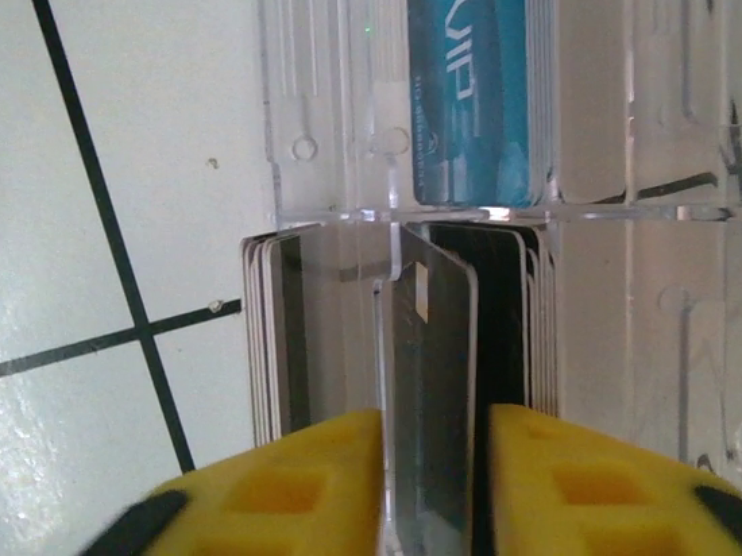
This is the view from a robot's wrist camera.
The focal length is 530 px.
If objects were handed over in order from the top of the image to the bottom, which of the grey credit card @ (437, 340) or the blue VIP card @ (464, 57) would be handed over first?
The blue VIP card
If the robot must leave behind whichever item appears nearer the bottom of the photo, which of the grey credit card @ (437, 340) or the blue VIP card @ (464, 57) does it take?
The blue VIP card
